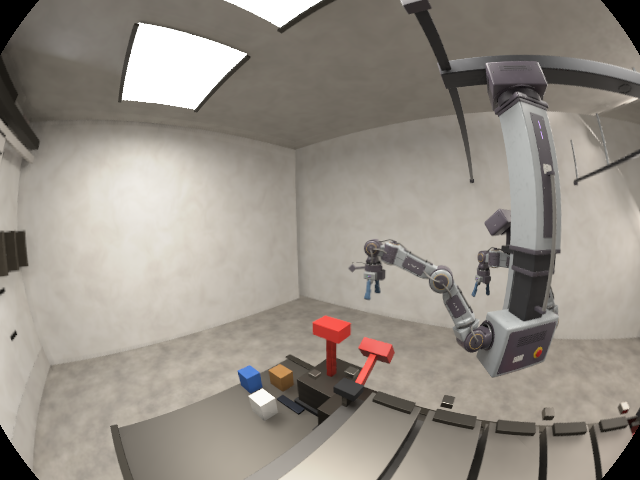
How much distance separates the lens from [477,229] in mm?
2807

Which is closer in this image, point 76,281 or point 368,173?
point 76,281

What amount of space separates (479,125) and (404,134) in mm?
1340

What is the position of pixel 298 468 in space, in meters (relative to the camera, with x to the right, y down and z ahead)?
(-0.046, 0.486, 0.293)

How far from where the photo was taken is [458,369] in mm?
2066

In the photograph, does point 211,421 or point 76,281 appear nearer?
point 211,421

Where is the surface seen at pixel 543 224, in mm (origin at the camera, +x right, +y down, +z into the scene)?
(701, -49, 445)

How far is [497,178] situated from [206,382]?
15.750ft

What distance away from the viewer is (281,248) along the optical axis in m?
4.697

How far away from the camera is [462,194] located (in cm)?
291.1

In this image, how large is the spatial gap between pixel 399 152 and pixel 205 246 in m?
3.679

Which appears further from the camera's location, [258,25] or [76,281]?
[76,281]

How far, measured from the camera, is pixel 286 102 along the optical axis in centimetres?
263.3

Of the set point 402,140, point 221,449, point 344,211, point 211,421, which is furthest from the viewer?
point 344,211

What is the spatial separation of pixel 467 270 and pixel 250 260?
3822 mm

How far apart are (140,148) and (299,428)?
12.427ft

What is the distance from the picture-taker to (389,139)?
3.591 m

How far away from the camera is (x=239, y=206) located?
3864mm

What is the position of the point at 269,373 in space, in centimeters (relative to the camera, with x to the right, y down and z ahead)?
(-31.6, 83.6, 119.9)

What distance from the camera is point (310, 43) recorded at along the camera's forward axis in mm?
1472

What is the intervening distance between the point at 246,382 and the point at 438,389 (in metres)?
2.044

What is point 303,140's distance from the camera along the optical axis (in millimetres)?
4237

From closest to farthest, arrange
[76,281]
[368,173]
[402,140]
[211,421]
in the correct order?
[211,421]
[76,281]
[402,140]
[368,173]
